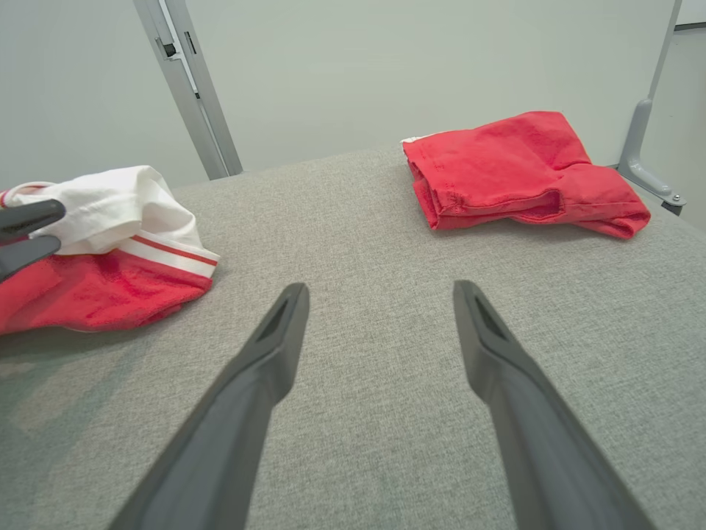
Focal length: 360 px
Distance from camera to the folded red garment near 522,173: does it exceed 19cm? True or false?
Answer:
true
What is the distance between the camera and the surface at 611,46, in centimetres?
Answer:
69
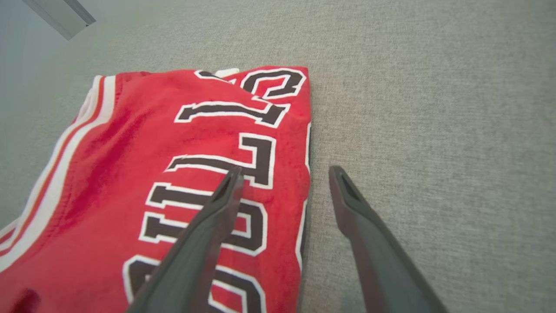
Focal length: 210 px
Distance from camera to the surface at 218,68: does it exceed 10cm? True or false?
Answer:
true
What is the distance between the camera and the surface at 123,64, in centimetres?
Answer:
26
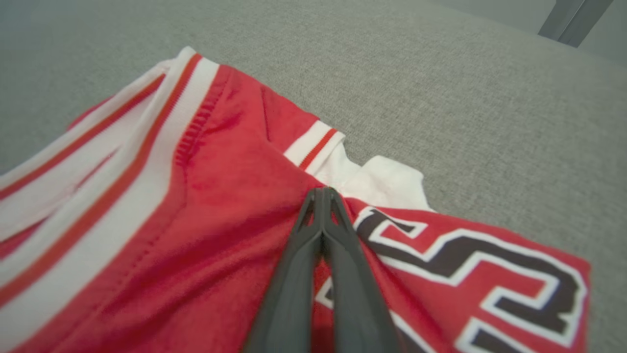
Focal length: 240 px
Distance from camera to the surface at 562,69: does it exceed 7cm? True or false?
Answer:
true
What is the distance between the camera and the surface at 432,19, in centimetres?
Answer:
16
